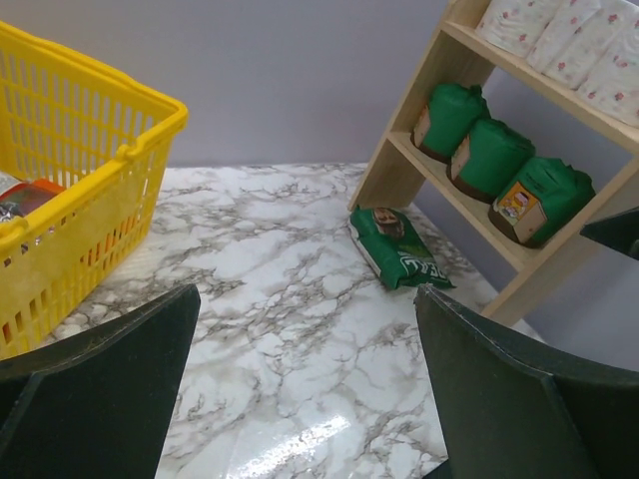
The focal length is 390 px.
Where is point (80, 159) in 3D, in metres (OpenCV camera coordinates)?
(-0.373, -0.132, 0.598)

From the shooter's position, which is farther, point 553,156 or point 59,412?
point 553,156

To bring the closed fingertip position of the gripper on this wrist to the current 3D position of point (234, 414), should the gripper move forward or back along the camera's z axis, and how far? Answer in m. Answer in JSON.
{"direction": "forward", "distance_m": 0.350}

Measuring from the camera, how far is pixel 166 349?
0.390 feet

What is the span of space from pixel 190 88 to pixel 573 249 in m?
0.70

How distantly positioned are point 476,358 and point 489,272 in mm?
903

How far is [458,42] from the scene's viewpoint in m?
0.69

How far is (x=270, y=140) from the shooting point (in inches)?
35.80

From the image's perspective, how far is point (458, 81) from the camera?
770 millimetres

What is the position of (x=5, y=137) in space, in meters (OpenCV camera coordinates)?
(-0.491, -0.166, 0.600)

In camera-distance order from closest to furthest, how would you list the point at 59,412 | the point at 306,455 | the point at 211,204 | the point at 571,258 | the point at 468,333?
the point at 59,412 < the point at 468,333 < the point at 306,455 < the point at 571,258 < the point at 211,204

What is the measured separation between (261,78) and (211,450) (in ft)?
2.19

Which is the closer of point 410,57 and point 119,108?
point 119,108

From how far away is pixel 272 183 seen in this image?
89.8 centimetres

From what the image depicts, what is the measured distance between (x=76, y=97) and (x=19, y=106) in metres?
0.10

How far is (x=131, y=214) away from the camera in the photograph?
531 mm

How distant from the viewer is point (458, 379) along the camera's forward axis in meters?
0.10

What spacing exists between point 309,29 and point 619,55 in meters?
0.52

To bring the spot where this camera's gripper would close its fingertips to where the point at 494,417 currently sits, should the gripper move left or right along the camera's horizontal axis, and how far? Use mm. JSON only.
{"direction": "right", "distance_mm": 44}

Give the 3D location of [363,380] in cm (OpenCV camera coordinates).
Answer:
(6.5, 21.0, 60.2)

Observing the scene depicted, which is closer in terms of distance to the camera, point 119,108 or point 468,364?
point 468,364

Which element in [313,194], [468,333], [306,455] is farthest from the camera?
[313,194]

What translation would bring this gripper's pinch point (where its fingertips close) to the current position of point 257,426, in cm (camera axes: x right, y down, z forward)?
(-7.7, 21.5, 34.9)

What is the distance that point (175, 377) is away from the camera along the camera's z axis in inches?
4.95

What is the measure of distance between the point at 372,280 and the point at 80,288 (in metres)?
0.49

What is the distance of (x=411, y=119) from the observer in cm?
79.0

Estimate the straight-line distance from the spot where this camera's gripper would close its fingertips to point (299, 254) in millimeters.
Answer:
607
